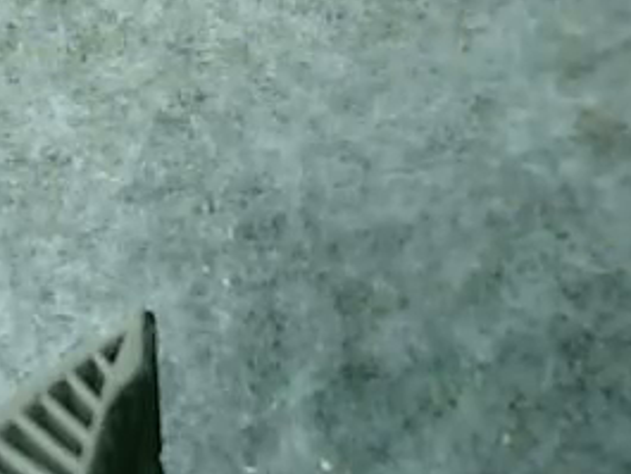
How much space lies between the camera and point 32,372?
0.156m

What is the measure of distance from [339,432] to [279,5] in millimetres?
62

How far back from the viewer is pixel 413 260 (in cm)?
14.6

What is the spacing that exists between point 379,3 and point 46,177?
0.056m

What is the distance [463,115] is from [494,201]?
0.013 m

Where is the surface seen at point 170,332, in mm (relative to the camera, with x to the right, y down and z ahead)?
(-21, 13, 152)

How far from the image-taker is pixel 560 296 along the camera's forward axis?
14.0 cm

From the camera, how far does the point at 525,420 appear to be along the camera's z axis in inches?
5.47

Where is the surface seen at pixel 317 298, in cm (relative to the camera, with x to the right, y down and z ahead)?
(0.0, 0.8, 14.8)

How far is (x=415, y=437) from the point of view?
0.142 m

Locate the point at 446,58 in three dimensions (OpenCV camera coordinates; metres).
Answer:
(0.018, -0.025, 0.150)

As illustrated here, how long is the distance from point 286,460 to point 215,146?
0.045 m

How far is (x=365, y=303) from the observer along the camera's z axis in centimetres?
14.6

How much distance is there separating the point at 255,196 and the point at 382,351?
0.028m

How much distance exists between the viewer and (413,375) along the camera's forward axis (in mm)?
143

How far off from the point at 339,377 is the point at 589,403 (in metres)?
0.032

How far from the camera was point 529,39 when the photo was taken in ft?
0.484

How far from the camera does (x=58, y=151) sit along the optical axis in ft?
0.530
